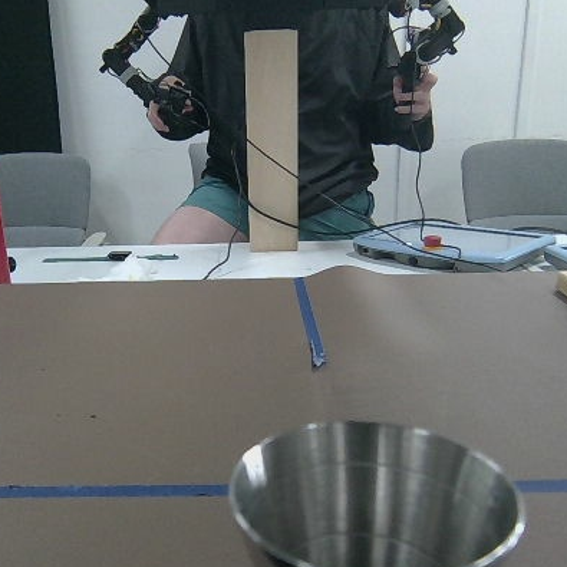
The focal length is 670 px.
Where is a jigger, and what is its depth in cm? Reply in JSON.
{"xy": [379, 526], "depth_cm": 13.6}
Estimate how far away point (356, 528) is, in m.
0.137
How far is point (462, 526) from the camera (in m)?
0.123
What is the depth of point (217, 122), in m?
1.569
